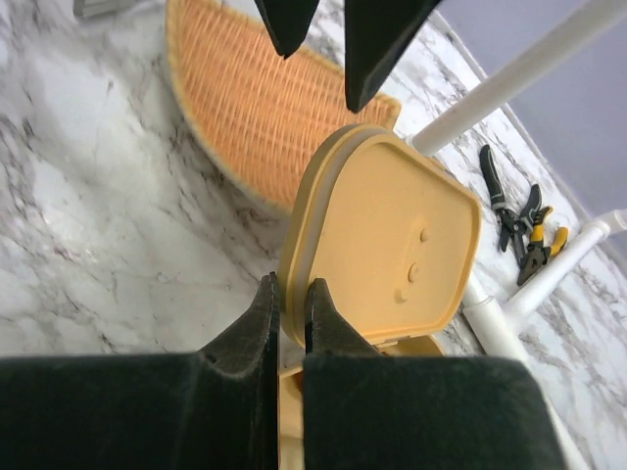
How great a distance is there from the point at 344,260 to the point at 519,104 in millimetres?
628

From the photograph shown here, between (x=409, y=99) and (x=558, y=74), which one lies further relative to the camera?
(x=558, y=74)

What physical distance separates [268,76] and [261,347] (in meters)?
0.335

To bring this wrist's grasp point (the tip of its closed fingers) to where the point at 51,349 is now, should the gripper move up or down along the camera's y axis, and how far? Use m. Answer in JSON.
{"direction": "down", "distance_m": 0.042}

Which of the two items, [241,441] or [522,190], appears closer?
[241,441]

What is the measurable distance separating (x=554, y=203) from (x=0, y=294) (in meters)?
0.668

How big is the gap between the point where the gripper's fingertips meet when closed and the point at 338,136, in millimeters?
60

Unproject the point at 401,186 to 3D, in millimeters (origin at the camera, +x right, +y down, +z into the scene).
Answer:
(40, -24, 183)

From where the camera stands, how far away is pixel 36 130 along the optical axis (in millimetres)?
250

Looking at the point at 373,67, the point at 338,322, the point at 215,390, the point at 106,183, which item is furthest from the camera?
the point at 106,183

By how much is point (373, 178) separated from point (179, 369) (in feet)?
0.449

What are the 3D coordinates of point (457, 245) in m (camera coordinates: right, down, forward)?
(0.091, 0.005, 0.248)

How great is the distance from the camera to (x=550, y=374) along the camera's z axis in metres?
0.422

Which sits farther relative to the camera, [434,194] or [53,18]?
[53,18]

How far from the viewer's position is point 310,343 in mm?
86

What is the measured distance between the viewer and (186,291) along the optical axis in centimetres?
26.0

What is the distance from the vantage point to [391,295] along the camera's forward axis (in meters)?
0.196

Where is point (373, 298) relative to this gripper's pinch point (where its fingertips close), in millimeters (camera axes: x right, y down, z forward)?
(33, 9, 35)

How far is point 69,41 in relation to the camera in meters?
0.285

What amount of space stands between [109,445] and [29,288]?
23.8cm

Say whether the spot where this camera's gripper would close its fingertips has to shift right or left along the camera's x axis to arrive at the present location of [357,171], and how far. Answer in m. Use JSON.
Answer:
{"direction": "right", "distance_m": 0.022}

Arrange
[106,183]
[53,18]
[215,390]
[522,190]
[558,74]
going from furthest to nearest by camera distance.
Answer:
[558,74] > [522,190] > [53,18] > [106,183] > [215,390]

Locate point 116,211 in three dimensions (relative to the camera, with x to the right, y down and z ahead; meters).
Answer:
(-0.134, -0.017, 0.256)

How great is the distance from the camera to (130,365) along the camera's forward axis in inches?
1.31

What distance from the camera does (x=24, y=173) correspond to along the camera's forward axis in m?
0.237

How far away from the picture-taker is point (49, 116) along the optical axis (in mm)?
257

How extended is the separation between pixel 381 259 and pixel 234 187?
16.8 centimetres
